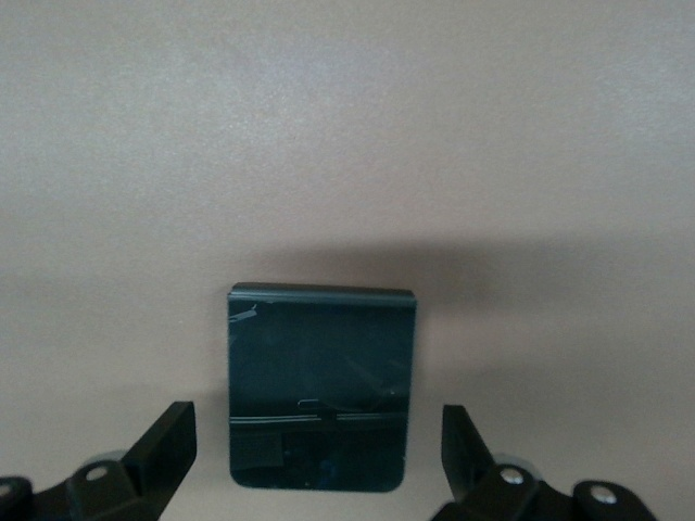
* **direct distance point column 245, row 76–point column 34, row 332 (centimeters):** 14.1
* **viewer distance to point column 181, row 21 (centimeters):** 16.1
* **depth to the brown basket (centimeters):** not in this picture
